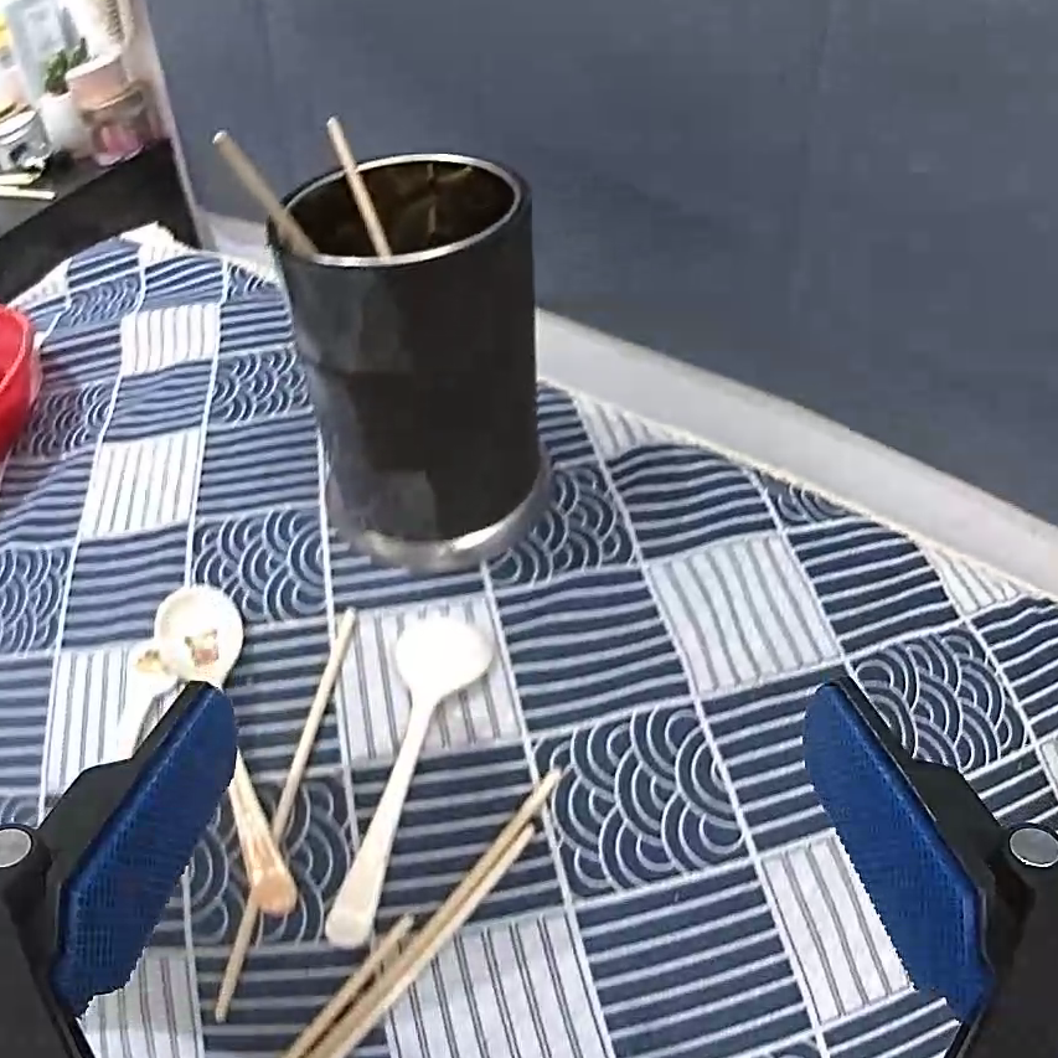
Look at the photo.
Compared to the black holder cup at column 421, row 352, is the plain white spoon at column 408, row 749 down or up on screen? Down.
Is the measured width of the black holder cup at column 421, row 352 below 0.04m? No.
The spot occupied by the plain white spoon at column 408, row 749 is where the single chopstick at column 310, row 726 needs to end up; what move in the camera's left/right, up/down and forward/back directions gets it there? Right: 0.042m / down: 0.005m / back: 0.009m.
